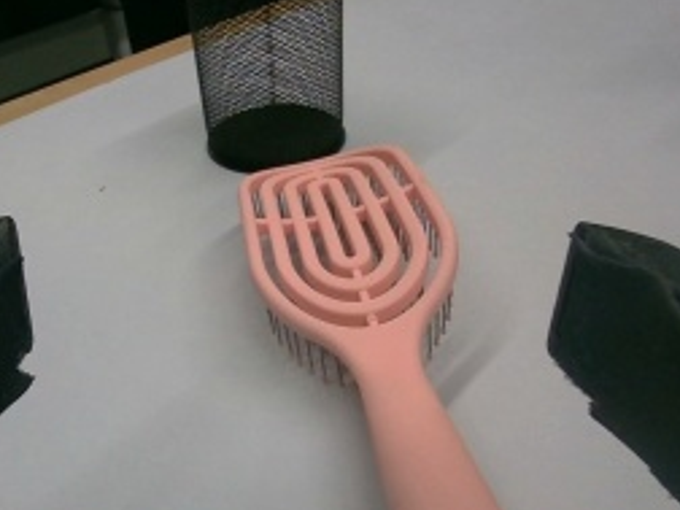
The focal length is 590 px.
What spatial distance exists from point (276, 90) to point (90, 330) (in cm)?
15.8

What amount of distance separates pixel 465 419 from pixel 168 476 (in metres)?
0.097

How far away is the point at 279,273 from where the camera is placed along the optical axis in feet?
0.674

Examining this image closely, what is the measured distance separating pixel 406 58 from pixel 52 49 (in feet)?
5.200

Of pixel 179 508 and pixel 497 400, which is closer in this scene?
pixel 179 508

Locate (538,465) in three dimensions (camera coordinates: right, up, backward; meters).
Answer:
(0.058, -0.063, -0.183)

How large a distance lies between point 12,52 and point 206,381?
176.1cm

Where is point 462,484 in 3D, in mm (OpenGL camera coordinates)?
(29, -55, -144)

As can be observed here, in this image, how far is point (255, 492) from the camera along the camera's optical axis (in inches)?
6.78

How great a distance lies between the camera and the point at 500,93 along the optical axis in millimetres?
407

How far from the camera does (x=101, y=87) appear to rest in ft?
1.482

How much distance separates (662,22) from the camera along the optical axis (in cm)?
51.0

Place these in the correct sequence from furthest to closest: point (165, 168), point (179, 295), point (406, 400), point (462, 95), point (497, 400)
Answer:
point (462, 95), point (165, 168), point (179, 295), point (497, 400), point (406, 400)

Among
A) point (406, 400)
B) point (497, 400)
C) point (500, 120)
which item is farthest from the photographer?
point (500, 120)

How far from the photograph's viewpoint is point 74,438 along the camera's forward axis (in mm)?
184

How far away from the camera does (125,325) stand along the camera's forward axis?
229 millimetres

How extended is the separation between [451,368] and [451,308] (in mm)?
32

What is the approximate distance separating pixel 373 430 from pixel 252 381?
61 mm

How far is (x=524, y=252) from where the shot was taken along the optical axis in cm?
26.8

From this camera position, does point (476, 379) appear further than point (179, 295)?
No

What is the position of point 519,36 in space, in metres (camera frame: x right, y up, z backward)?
(0.140, 0.175, -0.499)

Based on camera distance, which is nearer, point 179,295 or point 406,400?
point 406,400

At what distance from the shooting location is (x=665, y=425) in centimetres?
7.9
